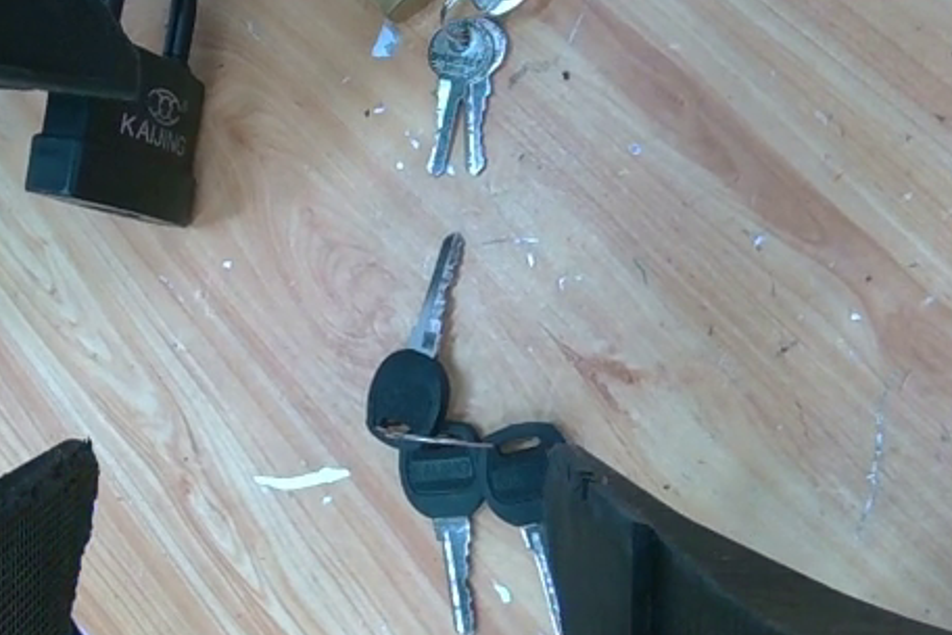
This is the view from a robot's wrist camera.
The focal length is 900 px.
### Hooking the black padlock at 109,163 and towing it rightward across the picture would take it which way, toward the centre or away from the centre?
toward the centre

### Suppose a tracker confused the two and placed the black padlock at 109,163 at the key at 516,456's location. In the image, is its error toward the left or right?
right

